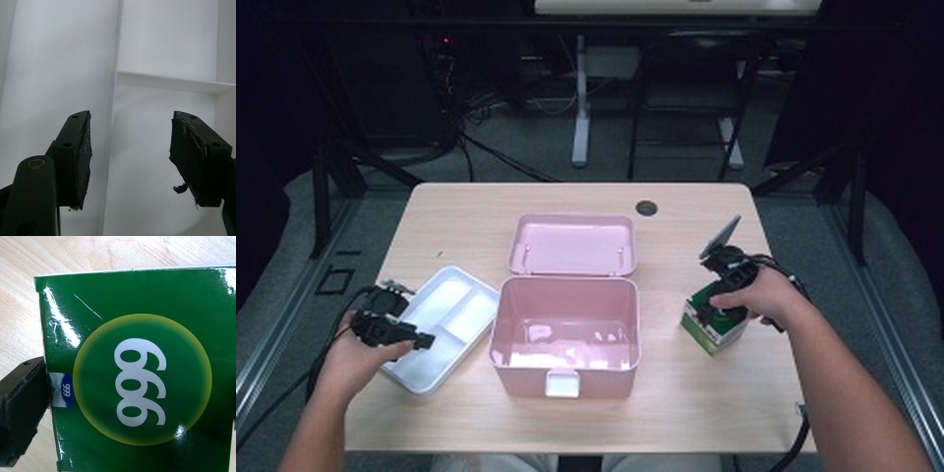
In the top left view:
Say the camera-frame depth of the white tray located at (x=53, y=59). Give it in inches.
Around 5.8 in

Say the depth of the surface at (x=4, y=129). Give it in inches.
Around 5.6 in

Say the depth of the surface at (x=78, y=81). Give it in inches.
Around 5.8 in

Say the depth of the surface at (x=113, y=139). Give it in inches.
Around 5.8 in

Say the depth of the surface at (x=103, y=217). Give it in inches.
Around 5.3 in

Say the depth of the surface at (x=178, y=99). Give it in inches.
Around 6.0 in

